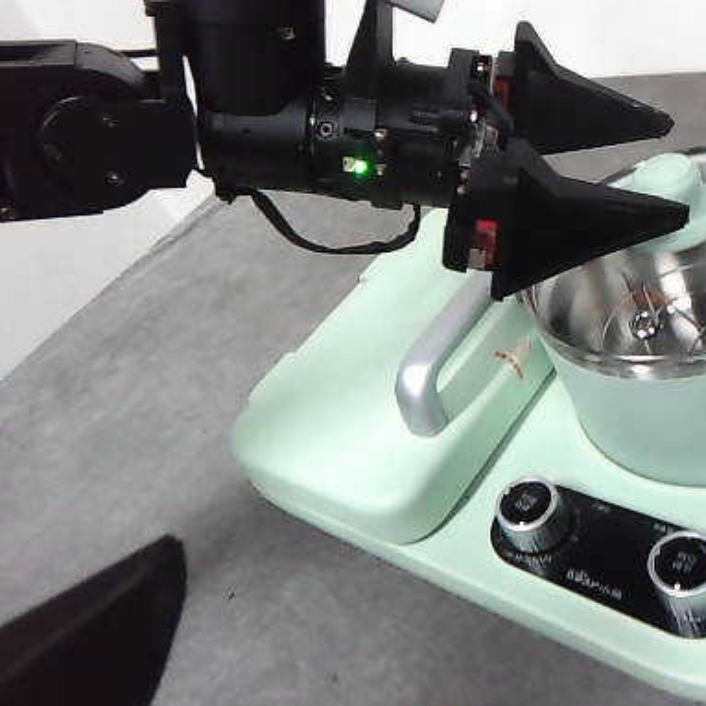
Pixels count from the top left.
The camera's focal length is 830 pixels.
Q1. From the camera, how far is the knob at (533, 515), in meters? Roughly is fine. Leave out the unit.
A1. 0.40

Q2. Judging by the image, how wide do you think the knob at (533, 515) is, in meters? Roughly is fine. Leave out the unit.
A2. 0.03

